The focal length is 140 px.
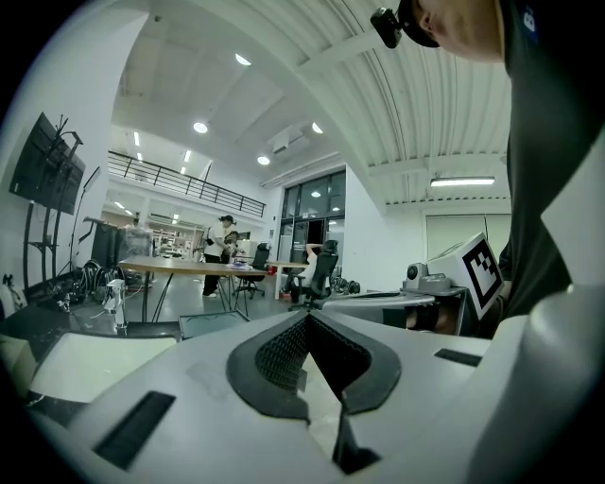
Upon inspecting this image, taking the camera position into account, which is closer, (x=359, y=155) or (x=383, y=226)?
(x=359, y=155)

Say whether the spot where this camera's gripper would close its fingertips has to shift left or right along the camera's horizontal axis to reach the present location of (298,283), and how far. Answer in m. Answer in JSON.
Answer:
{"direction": "left", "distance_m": 0.133}

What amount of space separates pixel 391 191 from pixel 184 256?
7619mm

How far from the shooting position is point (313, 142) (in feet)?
16.603

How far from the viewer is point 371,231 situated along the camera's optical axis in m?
4.041

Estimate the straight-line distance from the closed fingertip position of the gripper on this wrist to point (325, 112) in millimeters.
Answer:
1742

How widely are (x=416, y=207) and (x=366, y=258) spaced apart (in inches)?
80.63

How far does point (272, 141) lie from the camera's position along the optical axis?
15.654ft

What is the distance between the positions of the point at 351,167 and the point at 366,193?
251.1 cm

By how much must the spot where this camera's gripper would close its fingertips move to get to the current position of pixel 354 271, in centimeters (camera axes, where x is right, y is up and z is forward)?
(147.0, -86.2, 406.1)

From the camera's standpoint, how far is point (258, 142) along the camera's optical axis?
5197 mm

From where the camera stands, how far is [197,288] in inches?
103.46

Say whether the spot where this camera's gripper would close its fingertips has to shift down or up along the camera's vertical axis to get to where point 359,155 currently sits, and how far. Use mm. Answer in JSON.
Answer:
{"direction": "up", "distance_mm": 1318}

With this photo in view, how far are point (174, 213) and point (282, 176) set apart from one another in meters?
5.005

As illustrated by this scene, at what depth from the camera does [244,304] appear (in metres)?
2.270

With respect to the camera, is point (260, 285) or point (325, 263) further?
point (260, 285)

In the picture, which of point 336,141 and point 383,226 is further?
point 383,226

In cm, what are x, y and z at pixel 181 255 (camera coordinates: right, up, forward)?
(-518.9, -58.6, 486.7)

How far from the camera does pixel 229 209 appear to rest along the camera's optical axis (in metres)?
5.778

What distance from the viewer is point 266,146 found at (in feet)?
17.787

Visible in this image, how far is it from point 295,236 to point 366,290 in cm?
371.9

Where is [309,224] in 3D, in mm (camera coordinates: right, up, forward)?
(140, 714, 5886)

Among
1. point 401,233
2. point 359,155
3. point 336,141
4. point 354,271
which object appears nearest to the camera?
point 336,141

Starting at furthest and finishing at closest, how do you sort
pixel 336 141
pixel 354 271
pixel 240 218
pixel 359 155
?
pixel 240 218 → pixel 354 271 → pixel 359 155 → pixel 336 141

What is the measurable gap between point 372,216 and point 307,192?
332.3 centimetres

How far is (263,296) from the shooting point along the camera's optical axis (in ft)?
9.470

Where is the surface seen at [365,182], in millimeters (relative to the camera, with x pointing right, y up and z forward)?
(1100, 1098, 2447)
